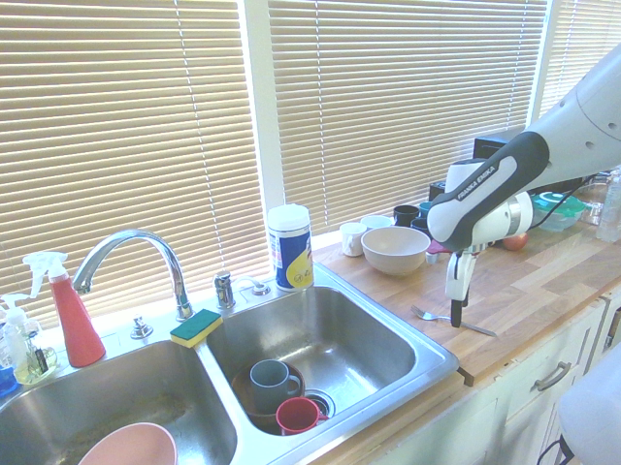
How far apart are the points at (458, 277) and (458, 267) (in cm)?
1.8
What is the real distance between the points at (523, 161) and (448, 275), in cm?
29.8
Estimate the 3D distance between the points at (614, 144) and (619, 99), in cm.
5.5
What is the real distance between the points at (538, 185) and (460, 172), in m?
0.209
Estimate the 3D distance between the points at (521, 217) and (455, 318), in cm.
27.3
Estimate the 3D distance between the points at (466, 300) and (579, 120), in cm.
52.5
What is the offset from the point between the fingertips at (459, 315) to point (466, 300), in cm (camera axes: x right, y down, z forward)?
2.4, -2.9, 2.2
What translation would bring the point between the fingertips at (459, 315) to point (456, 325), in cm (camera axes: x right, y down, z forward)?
-2.2, 1.2, -4.2
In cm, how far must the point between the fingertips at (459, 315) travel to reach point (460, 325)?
5.0
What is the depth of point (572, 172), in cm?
47.1
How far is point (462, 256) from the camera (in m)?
0.744
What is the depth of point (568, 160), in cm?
45.8
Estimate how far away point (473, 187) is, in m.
0.559
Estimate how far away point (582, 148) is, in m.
0.444
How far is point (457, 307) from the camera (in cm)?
78.4
